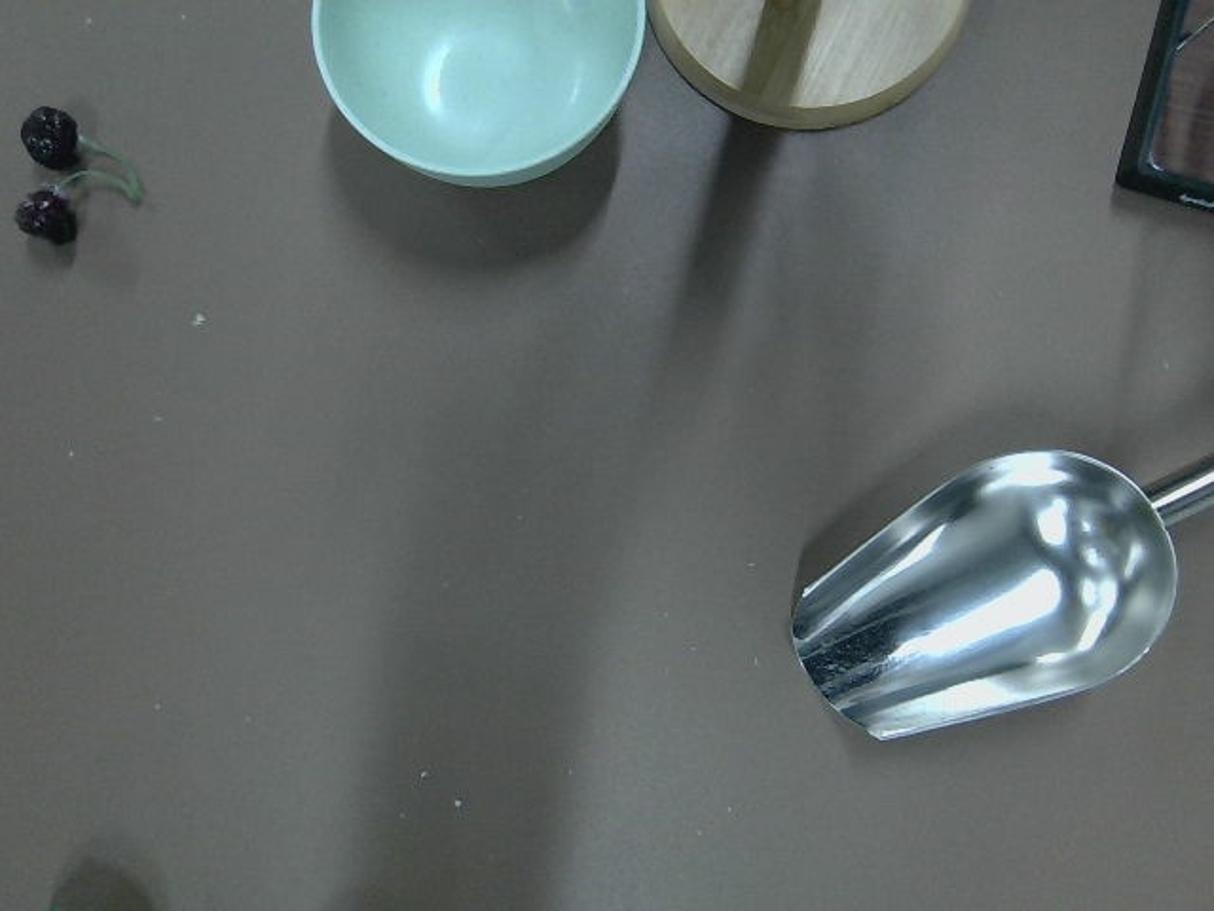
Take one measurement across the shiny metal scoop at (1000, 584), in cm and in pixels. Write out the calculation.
Actual size: about 15.1 cm
Edges: (793, 640), (1169, 539)
Size in the image = sqrt((1169 - 793)^2 + (640 - 539)^2) = 389 px
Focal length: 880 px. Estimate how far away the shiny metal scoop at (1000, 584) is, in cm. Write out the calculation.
Distance from the camera = focal length * actual size / size in the image = 880 * 15.1 / 389 = 34.2 cm
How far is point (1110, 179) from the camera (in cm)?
39.6
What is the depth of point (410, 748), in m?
0.386
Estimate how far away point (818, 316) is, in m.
0.395
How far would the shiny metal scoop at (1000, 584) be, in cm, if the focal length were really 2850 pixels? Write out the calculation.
Distance from the camera = focal length * actual size / size in the image = 2850 * 15.1 / 389 = 110.6 cm
